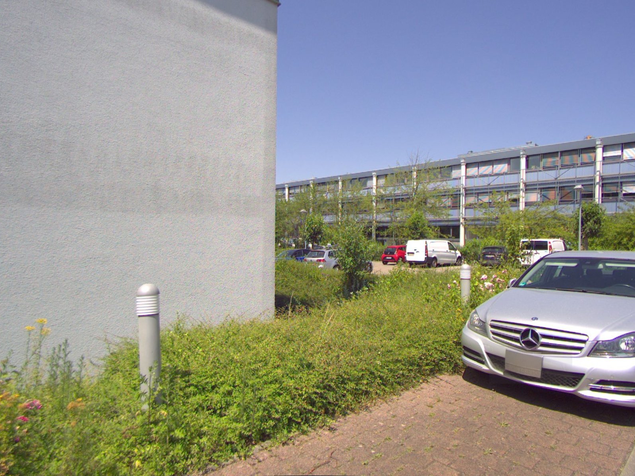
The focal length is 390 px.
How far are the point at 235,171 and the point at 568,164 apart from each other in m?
37.0

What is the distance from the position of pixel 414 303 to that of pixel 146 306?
4.52m

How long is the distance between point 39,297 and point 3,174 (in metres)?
1.74

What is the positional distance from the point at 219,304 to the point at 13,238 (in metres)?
3.40

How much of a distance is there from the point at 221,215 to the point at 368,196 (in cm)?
4211

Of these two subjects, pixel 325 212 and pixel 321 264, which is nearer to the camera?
pixel 321 264

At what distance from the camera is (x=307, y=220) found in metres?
22.2

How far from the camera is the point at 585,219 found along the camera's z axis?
22.0m

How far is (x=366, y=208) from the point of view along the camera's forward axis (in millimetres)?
46009

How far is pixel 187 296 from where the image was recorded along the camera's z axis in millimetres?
7136

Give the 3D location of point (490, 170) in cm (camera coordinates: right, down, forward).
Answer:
(1771, -663, 4034)

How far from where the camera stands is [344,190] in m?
54.7

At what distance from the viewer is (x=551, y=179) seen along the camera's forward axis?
36298mm

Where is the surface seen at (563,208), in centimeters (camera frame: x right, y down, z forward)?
(2224, -260, 3558)

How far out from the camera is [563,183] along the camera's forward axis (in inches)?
1403

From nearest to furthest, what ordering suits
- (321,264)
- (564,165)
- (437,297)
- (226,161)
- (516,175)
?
(437,297) → (226,161) → (321,264) → (564,165) → (516,175)

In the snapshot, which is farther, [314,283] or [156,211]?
[314,283]

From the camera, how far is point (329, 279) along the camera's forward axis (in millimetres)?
15321

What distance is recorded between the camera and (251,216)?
26.3 feet

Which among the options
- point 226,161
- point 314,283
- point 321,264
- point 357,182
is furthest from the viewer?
point 357,182

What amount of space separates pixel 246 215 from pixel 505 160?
3795cm

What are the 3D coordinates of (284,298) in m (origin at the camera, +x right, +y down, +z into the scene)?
(-1.40, 2.45, 16.24)

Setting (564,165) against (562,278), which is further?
(564,165)
